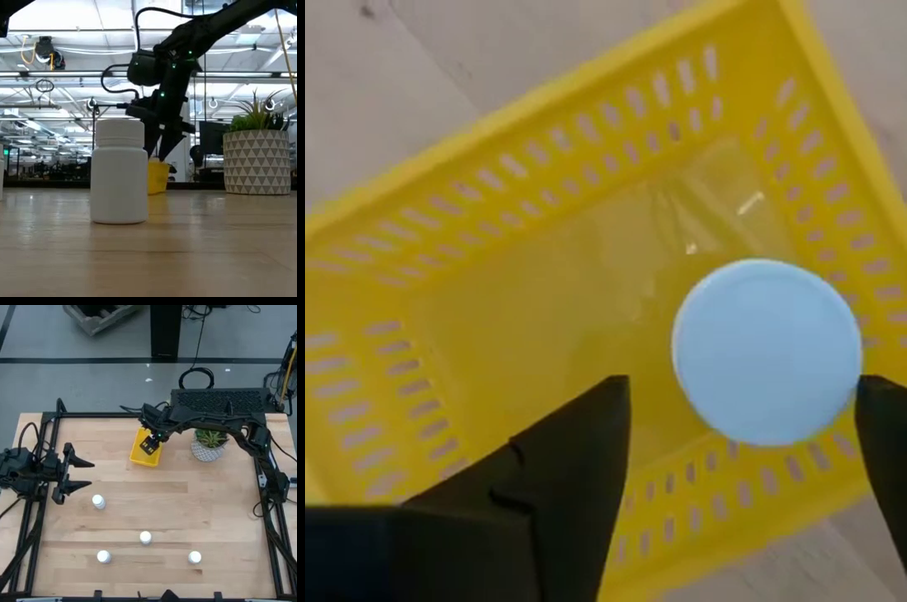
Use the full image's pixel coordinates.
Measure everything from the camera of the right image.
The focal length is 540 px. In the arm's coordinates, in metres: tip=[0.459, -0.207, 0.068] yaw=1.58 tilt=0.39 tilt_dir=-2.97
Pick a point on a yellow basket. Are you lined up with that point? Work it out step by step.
Yellow basket: pixel (354, 353)
Going straight down, the gripper lands at: (740, 395)
Error right in the image ≈ -0.107 m
Error up in the image ≈ 0.006 m
Image right, in the arm's axes = (cos(yaw), sin(yaw)) = (cos(1.58), sin(1.58)) = (-0.009, 1.000)
Image up, in the arm's axes = (-sin(yaw), cos(yaw)) = (-1.000, -0.009)
Move = error right * image right + error up * image up = -0.107 * (-0.009, 1.000) + 0.006 * (-1.000, -0.009) = (-0.005, -0.107) m
Goal = tip + move = (0.459, -0.207) + (-0.005, -0.107) = (0.454, -0.314) m
Length of the move = sqrt((-0.005)^2 + (-0.107)^2) = 0.107 m
Lined up (within 0.02 m)? 0.107 >= 0.02, so no
